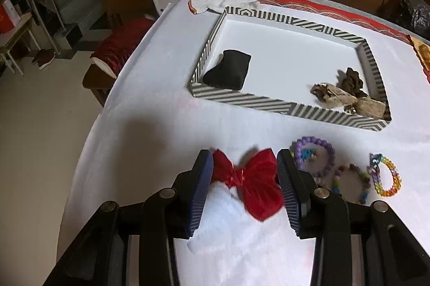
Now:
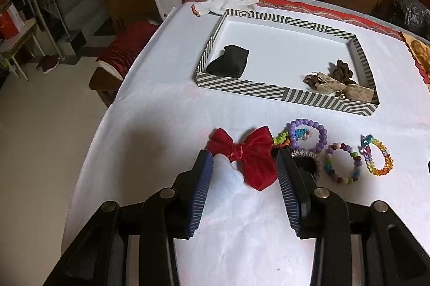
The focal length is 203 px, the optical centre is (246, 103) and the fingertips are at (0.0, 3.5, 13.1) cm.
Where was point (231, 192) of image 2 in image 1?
[230, 223]
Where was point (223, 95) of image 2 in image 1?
[222, 107]
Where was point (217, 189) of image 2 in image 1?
[215, 220]
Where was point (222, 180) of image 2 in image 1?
[221, 212]
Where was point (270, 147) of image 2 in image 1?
[275, 173]
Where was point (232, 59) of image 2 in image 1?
[232, 66]
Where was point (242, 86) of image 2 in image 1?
[243, 99]
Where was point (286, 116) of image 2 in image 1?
[291, 133]
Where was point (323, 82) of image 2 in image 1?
[333, 94]
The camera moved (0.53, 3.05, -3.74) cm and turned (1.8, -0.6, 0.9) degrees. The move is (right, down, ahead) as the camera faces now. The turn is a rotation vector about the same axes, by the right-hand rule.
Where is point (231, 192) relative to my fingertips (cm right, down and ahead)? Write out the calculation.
Match in image 1: (230, 223)
Lens distortion: too large to triangulate
Estimated depth ≈ 24.5 cm
Right of the camera ≈ -2.0 cm
Down from the camera ≈ 11.6 cm
From the fingertips = (right, down, depth) - fingertips = (-2.0, 11.6, 24.5) - (0.0, 3.5, 13.1) = (-2.0, 8.1, 11.4) cm
Between the fingers? no
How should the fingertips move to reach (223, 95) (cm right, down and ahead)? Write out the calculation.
Match in image 1: (222, 107)
Lens distortion: small
Without the rotation = (222, 107) rotated by (-1.8, 0.6, -0.9) degrees = (224, 114)
Shift in y = 114 - 95 = 19 px
Pixels from centre = 114 - 103 = 11 px
Depth = (focal length * move down - pixels from centre * move ahead) / shift = (203 * 3.05 - 11 * (-3.74)) / 19 = (619.15 - (-41.14)) / 19 = 660.29 / 19 = 34.8 cm
Right of the camera = (x - centre x) * depth / focal length = (223 - 246) * 34.8 / 203 = -3.9 cm
Down from the camera = (y - centre y) * depth / focal length = (95 - 103) * 34.8 / 203 = -1.4 cm
From the fingertips = (right, down, depth) - fingertips = (-3.9, -1.4, 34.8) - (0.0, 3.5, 13.1) = (-3.9, -4.9, 21.7) cm
Between the fingers? no
